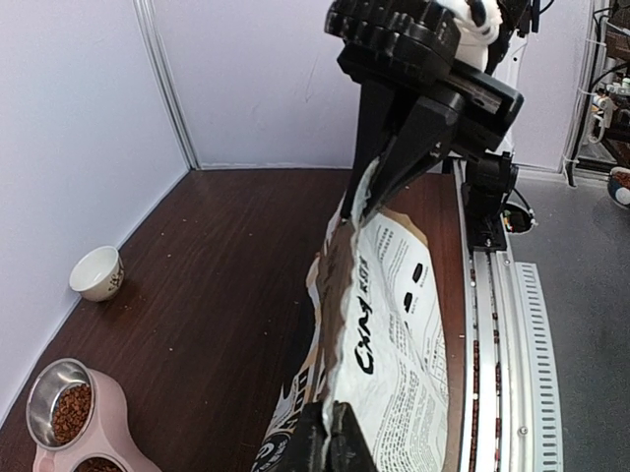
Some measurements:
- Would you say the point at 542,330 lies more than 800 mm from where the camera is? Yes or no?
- No
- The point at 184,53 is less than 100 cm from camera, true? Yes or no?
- Yes
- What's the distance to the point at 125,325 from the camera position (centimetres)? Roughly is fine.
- 49 cm
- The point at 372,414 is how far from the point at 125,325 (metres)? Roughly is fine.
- 0.51 m
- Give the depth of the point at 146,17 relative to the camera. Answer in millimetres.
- 624 mm
